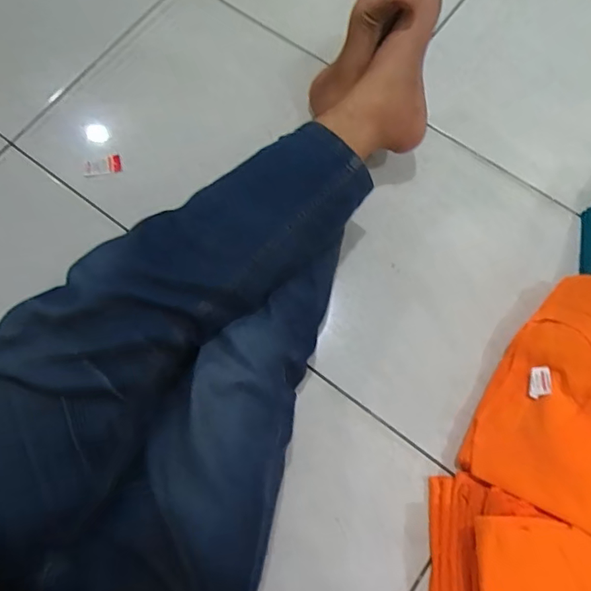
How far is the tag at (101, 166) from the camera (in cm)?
70.6
